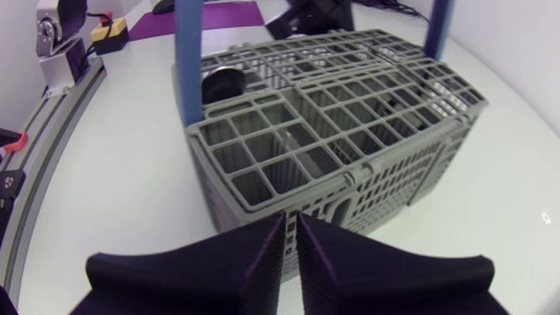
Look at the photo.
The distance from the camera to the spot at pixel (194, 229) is 22.7cm.
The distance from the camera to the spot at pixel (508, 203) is 24.6cm.
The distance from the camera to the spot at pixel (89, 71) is 35.6cm.
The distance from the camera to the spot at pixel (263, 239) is 7.3cm.
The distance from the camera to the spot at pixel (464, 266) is 3.7cm.
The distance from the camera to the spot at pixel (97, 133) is 31.0cm.
